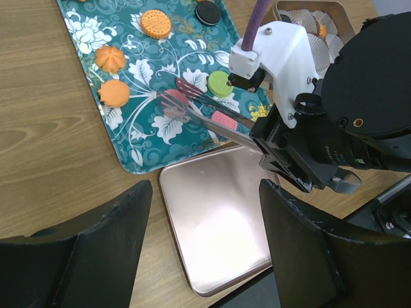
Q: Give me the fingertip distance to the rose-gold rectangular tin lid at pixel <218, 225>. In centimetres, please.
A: Approximately 23.0 cm
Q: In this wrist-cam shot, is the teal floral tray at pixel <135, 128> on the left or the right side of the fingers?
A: Left
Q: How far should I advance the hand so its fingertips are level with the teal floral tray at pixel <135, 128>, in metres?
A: Approximately 0.170 m
